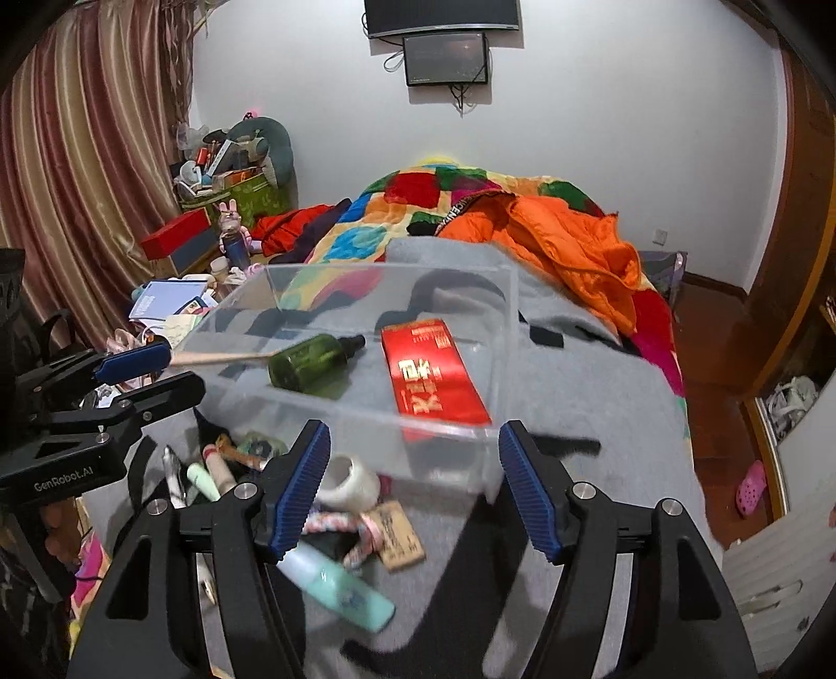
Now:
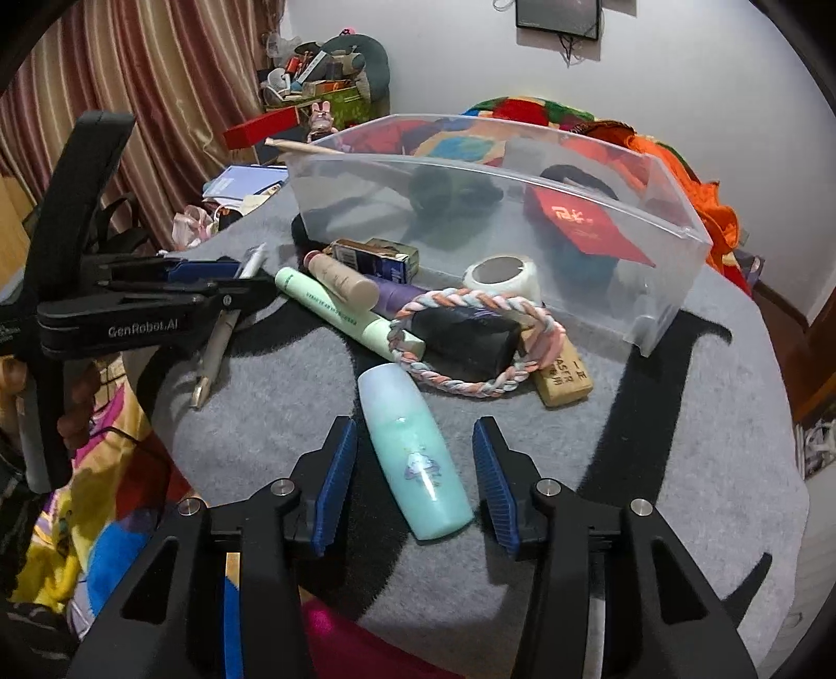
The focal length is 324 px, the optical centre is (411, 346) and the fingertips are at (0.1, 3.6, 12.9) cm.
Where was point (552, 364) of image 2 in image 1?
[387, 543]
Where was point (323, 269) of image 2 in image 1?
[214, 470]
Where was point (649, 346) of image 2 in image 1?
[492, 497]
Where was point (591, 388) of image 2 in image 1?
[424, 555]
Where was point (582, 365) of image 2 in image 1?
[415, 537]
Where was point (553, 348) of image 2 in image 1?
[376, 541]
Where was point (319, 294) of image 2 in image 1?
[214, 493]
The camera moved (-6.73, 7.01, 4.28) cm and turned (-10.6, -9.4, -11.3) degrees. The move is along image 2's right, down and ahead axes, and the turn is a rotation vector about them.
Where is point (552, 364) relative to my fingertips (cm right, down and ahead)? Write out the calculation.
Same point in image 1: (387, 543)
Lens distortion: too large to triangulate
Depth ~ 13.4 cm
Right of the camera ~ 6.3 cm
Down from the camera ~ 0.8 cm
From the fingertips = (right, down, depth) - fingertips = (6.3, 0.8, 13.4) - (0.1, 3.6, 12.9) = (6.2, -2.8, 0.5) cm
Between the fingers? no
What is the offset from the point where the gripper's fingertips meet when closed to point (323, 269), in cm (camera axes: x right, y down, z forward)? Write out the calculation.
Same point in image 1: (214, 470)
Lens distortion: too large to triangulate
Depth ~ 16.5 cm
Right of the camera ~ -4.7 cm
Down from the camera ~ -4.1 cm
From the fingertips = (right, down, depth) - fingertips = (-4.7, -4.1, 16.5) - (0.1, 3.6, 12.9) = (-4.8, -7.7, 3.6) cm
Between the fingers? no
